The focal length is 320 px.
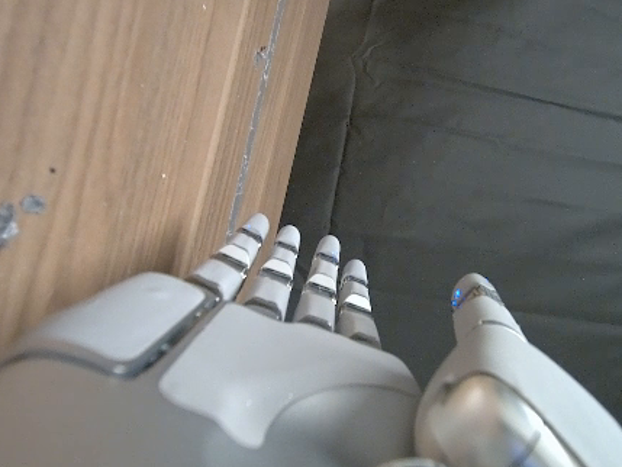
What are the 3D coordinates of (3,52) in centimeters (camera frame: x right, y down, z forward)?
(-7.5, -4.1, 9.1)

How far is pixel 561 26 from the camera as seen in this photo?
57.8 centimetres

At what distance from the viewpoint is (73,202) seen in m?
0.123

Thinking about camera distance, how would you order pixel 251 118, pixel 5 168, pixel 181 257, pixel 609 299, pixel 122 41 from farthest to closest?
pixel 609 299
pixel 251 118
pixel 181 257
pixel 122 41
pixel 5 168

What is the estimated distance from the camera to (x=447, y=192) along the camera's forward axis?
578 mm

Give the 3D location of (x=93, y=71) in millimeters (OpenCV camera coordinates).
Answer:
(-72, -50, 119)

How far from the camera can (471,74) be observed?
58.3cm

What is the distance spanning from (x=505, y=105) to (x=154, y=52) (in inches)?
24.65

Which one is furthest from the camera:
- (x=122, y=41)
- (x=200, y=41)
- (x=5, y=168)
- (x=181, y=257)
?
(x=181, y=257)

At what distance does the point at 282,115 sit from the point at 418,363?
463 millimetres

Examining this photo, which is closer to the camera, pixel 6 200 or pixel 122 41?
pixel 6 200

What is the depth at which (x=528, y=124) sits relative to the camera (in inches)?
22.63

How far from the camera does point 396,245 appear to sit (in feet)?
1.899

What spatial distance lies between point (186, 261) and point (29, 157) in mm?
138

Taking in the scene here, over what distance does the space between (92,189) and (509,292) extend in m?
0.650

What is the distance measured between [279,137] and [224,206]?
0.564ft

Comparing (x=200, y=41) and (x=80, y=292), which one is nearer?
(x=80, y=292)

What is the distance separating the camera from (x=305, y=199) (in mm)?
586

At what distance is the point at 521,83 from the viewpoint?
578 mm

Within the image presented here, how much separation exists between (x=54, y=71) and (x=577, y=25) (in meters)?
0.817

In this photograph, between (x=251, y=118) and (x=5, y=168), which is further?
(x=251, y=118)

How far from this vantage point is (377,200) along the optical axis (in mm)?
581

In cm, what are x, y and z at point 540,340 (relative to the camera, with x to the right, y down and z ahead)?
(44.6, 19.2, 57.2)
